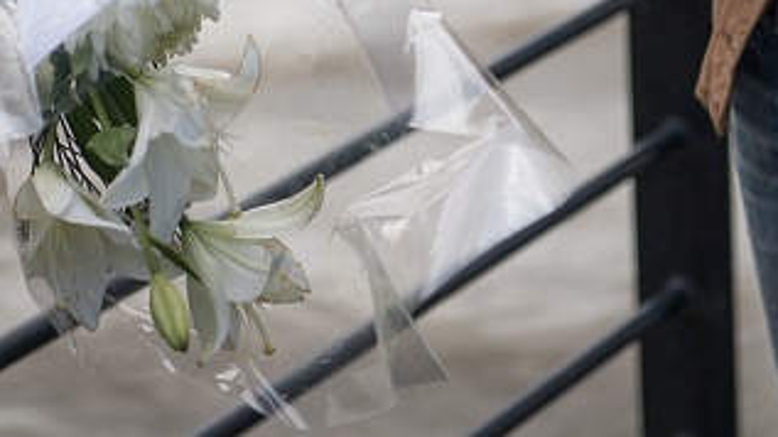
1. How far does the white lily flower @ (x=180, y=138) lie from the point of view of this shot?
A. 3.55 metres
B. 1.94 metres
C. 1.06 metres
B
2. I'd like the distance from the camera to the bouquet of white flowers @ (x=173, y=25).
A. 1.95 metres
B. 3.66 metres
A
